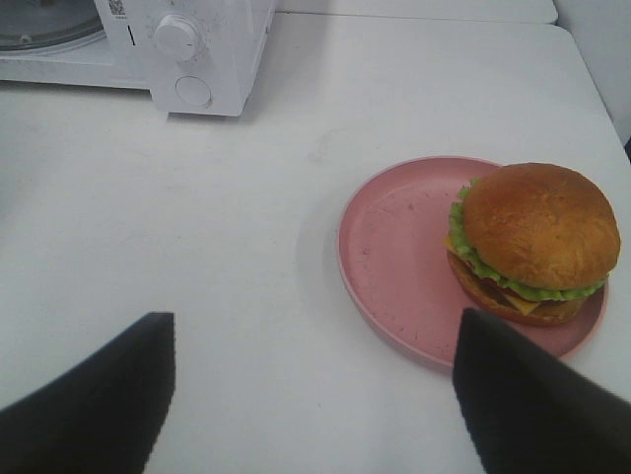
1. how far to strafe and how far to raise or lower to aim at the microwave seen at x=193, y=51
Left 0.102 meters, up 0.053 meters
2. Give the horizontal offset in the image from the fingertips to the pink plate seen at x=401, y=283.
Right 0.074 meters
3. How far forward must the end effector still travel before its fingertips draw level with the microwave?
0.373 meters
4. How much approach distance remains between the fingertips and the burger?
0.186 meters
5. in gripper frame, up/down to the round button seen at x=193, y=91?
Up 0.014 meters
